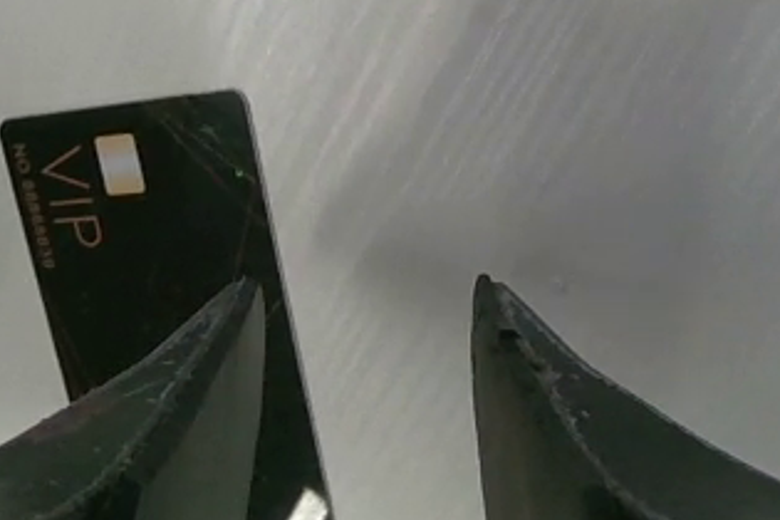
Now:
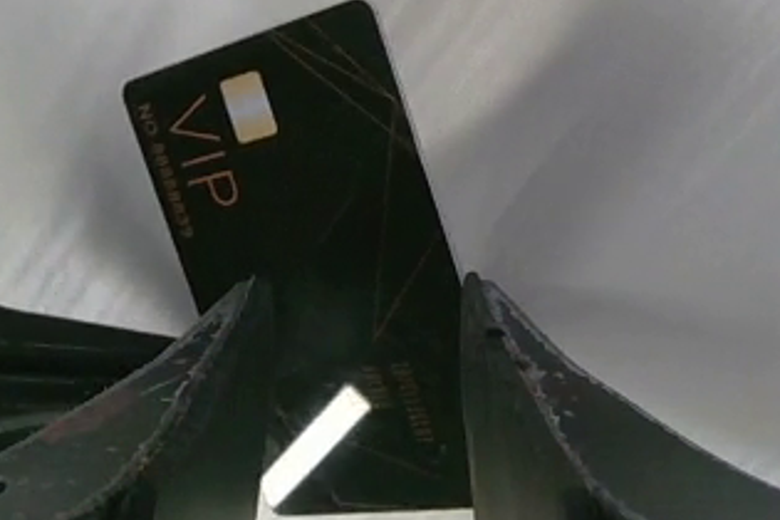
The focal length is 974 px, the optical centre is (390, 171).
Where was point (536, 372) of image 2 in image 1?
on the gripper
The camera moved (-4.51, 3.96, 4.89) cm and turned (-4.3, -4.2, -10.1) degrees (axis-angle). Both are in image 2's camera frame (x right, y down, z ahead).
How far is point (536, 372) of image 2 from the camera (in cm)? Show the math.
Same point in image 1: it moves with the camera, so can't triangulate
Estimated depth: about 10.5 cm
